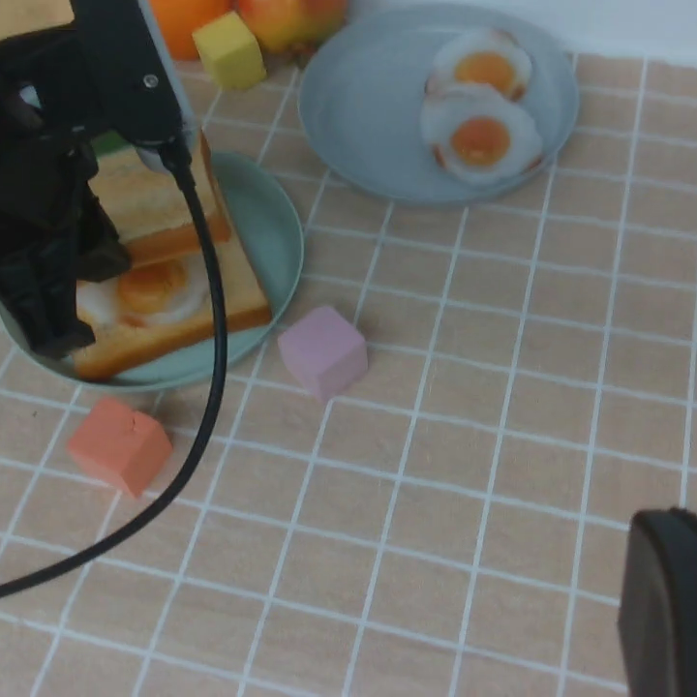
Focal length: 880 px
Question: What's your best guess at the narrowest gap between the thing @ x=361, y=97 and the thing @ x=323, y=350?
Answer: around 11.4cm

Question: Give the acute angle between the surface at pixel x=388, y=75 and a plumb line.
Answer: around 87°

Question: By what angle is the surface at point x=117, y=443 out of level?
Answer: around 3°

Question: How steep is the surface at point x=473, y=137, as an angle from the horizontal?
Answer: around 14°

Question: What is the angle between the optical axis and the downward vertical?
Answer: around 32°

